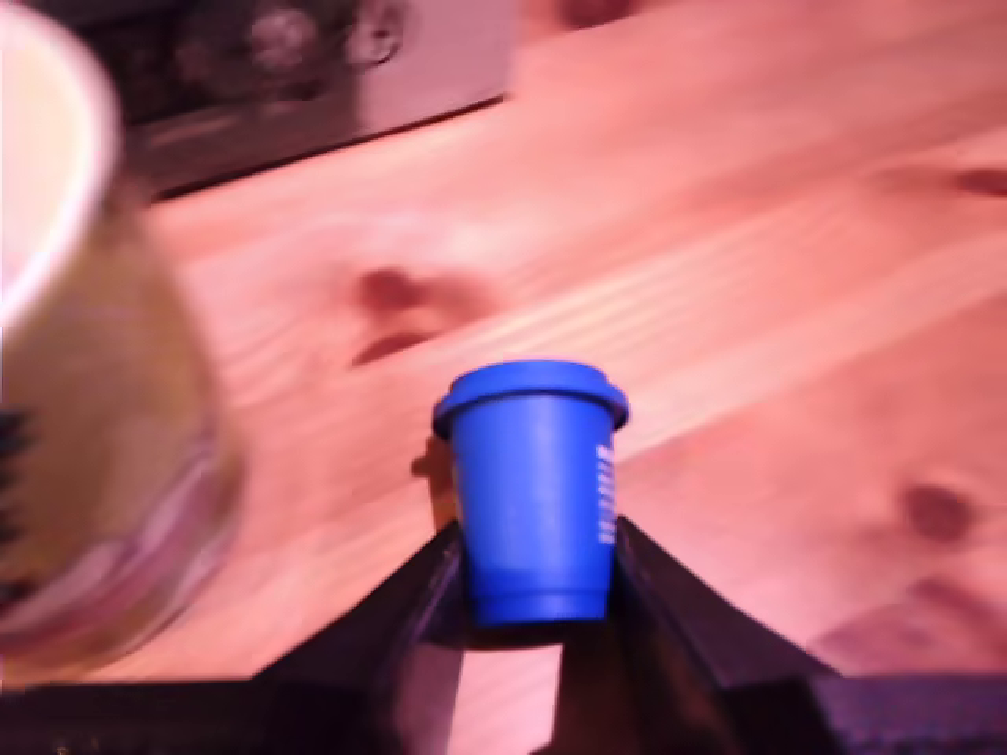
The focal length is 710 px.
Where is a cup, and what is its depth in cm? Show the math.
Position in the image: (529, 425)
Endpoints: (526, 360), (543, 621)
Size in pixels = √((543 − 526)² + (621 − 360)²) = 262 px
Physical size ≈ 4.1 cm
Distance = focal length × physical size ÷ size in pixels = 710 × 4.1 ÷ 262 = 11.1 cm
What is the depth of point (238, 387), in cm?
15.8
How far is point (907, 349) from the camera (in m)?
0.165
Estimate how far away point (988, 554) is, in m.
0.139
